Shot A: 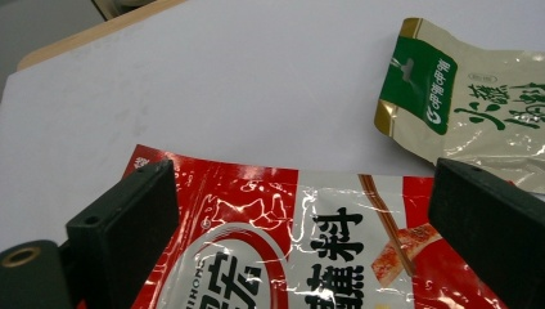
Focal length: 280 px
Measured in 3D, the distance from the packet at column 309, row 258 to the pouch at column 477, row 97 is 15.7 cm.
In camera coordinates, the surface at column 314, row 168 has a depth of 18.2 cm.
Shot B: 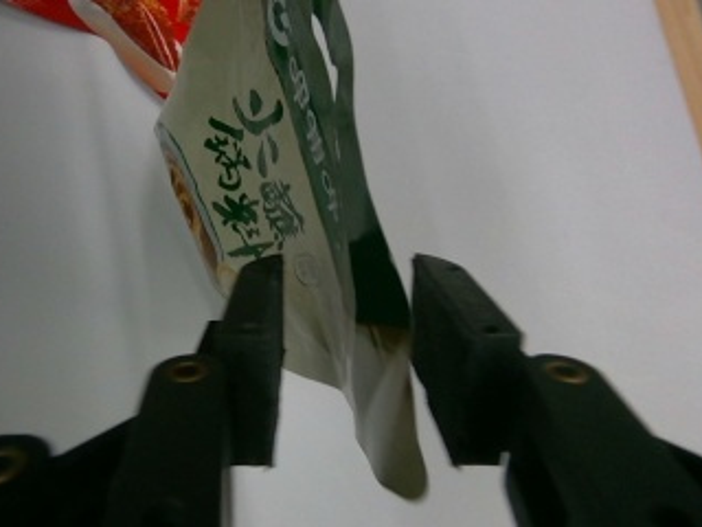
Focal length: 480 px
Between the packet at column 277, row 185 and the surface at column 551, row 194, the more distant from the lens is the surface at column 551, row 194.
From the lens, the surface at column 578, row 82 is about 34.7 cm away.
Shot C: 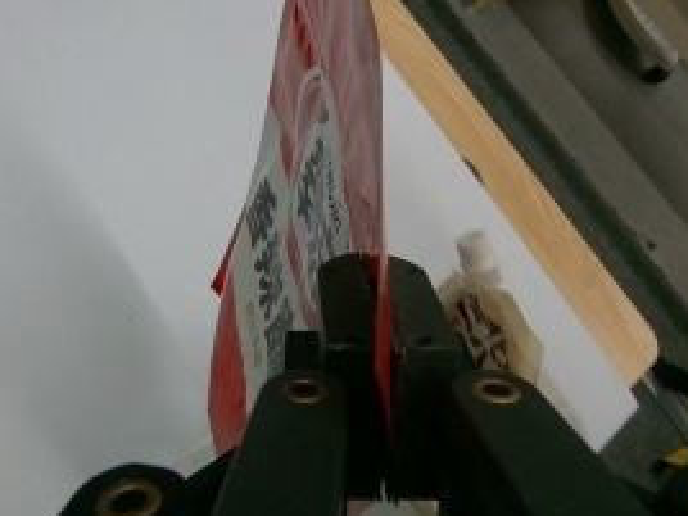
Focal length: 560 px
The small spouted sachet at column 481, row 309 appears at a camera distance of 31.4 cm.
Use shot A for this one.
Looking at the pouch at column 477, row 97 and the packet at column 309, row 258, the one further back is the pouch.
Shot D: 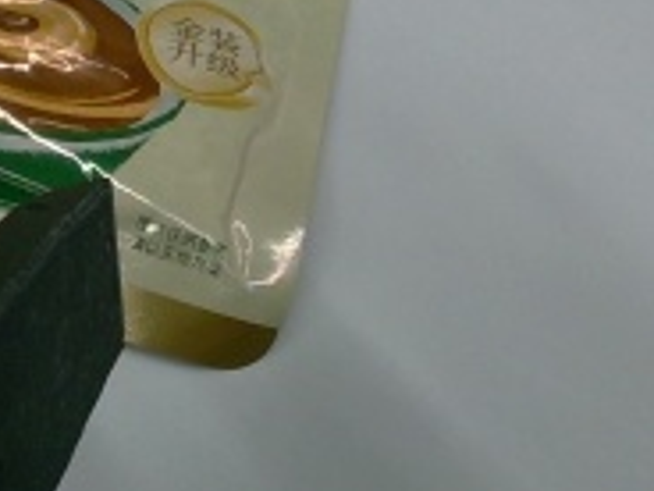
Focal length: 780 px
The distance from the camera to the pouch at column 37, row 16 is 14.4 cm.
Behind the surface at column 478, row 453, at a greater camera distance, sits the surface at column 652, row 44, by 6.2 cm.
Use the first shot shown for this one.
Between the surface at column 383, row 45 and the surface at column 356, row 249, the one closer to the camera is the surface at column 356, row 249.
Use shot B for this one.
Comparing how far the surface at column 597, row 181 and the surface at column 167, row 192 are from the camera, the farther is the surface at column 597, row 181.
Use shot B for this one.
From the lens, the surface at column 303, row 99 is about 8.8 cm away.
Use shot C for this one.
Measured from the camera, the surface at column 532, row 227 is 55.2 cm away.
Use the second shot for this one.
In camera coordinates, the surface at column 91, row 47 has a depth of 22.9 cm.
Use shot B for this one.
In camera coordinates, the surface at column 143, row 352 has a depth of 21.3 cm.
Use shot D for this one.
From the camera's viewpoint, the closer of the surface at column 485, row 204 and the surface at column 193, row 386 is the surface at column 193, row 386.
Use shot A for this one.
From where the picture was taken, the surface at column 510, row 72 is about 19.7 cm away.
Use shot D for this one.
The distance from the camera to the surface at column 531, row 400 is 15.4 cm.
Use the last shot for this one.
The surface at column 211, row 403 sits 13.9 cm from the camera.
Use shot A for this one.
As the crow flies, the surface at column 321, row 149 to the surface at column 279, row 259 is 7.8 cm.
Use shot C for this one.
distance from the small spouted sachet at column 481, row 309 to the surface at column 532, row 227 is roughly 26.7 cm
